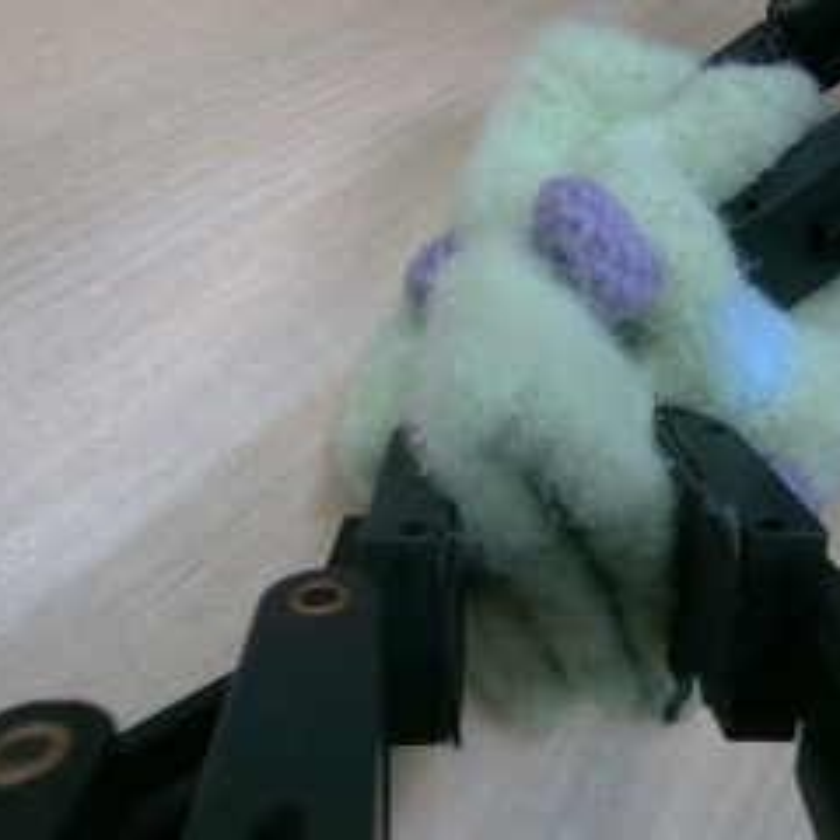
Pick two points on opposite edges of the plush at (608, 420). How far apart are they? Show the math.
Actual size ≈ 11.0 cm
Edge pixels: (471, 676), (797, 68)
Size in pixels = √((797 − 471)² + (676 − 68)²) = 690 px
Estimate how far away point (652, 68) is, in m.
0.13
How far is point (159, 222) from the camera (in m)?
0.11
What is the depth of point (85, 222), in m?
0.11
